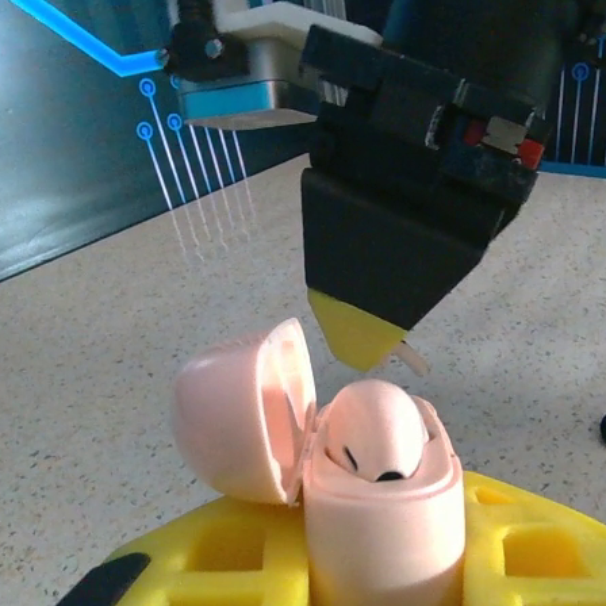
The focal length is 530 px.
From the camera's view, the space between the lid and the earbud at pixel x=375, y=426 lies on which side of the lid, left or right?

right

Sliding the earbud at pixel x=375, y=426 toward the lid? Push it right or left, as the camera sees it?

left

